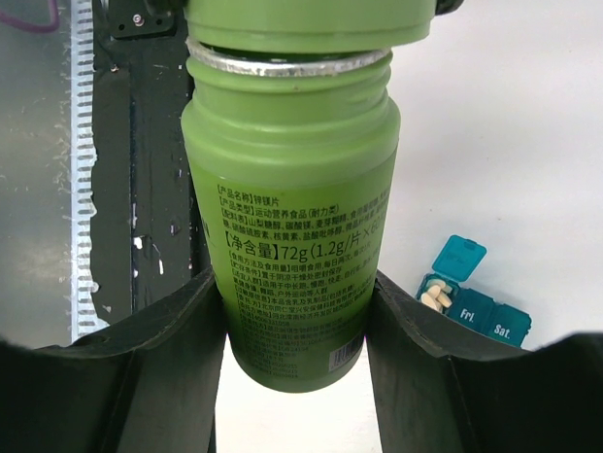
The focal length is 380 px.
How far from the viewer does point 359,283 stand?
0.100m

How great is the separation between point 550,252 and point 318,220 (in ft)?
1.012

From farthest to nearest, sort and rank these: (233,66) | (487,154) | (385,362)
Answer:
(487,154) > (385,362) > (233,66)

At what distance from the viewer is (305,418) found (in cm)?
33.3

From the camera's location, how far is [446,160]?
328mm

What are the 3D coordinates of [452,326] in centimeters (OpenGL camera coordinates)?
(3.5, -2.3, -8.7)

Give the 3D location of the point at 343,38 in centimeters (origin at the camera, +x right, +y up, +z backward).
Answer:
(0.7, 3.0, -6.0)

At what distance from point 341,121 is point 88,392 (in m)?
0.059

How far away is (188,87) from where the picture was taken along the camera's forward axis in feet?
1.213

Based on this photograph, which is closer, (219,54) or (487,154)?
(219,54)

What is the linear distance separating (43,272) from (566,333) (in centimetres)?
48.3

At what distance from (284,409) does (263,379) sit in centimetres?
24.6

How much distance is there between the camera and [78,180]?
0.380 m

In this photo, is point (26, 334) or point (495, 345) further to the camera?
point (26, 334)

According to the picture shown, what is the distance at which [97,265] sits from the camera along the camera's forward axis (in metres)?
0.370

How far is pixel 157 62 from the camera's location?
14.78 inches

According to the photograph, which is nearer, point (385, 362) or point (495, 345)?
point (495, 345)

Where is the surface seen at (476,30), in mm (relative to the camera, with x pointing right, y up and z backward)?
(153, 172, -330)

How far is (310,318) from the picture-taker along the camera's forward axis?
9.8cm

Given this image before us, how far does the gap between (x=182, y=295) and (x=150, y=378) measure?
38 mm

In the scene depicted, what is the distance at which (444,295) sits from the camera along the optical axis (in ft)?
1.000

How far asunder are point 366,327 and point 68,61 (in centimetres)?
42.5

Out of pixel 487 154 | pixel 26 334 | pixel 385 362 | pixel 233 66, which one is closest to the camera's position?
pixel 233 66
